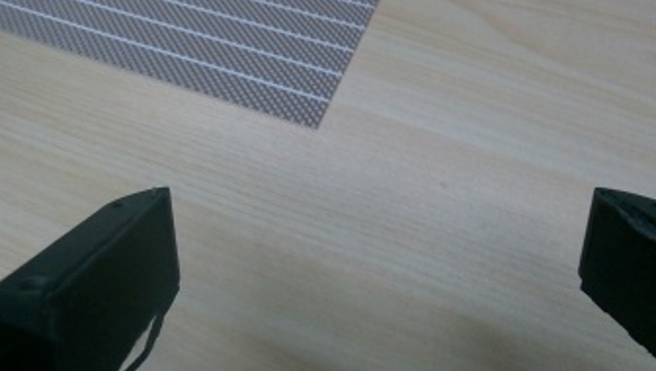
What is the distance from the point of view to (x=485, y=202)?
0.433 ft

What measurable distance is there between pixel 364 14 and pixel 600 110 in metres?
0.095

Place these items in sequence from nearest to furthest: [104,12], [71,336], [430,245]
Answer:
[71,336], [430,245], [104,12]

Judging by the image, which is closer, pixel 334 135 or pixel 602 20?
pixel 334 135

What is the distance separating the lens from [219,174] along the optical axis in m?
0.137

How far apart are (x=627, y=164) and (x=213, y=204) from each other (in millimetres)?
136

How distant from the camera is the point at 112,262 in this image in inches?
2.62

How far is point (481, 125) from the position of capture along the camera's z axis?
0.144 meters

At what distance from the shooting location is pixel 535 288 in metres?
0.120

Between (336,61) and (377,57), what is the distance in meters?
0.016

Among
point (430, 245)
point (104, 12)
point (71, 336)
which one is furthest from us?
point (104, 12)

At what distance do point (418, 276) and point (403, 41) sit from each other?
9.1cm

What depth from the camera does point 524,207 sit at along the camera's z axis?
5.15 inches

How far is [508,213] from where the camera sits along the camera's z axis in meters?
0.130

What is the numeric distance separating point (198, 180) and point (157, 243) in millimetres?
61

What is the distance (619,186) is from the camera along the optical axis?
5.26 inches

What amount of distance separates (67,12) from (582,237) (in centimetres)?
20.6

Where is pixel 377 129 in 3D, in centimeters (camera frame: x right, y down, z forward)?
(1.7, -1.9, 14.4)

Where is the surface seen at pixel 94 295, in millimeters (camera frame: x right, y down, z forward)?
(-34, 16, 63)

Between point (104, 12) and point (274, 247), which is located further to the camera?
point (104, 12)

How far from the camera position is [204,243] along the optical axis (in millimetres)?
128

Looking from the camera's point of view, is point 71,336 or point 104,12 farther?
point 104,12

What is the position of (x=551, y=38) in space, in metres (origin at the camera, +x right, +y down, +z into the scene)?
(0.088, -0.058, 0.162)
